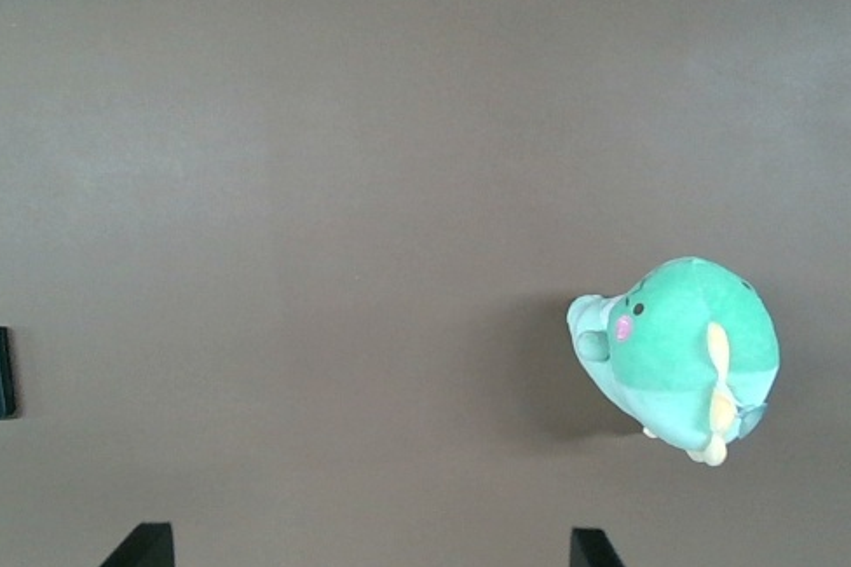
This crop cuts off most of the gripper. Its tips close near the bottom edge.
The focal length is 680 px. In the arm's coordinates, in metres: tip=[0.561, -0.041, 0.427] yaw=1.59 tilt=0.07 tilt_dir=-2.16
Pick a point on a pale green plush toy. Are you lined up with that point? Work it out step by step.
Pale green plush toy: pixel (680, 351)
Where the gripper would land: (435, 328)
Gap right in the picture ~ 0.155 m
Gap up in the picture ~ 0.006 m (as if seen from straight overhead; perspective puts the point's pixel below the landing spot)
Picture right, in the arm's axes = (cos(yaw), sin(yaw)) = (cos(1.59), sin(1.59)) = (-0.019, 1.000)
Picture up, in the arm's axes = (-sin(yaw), cos(yaw)) = (-1.000, -0.019)
Move = gap right * picture right + gap up * picture up = 0.155 * (-0.019, 1.000) + 0.006 * (-1.000, -0.019) = (-0.009, 0.155) m
Target = tip + move = (0.561, -0.041) + (-0.009, 0.155) = (0.552, 0.114) m
Distance to move = sqrt((-0.009)**2 + 0.155**2) = 0.155 m
Lined up (within 0.02 m)? 0.155 >= 0.02, so no
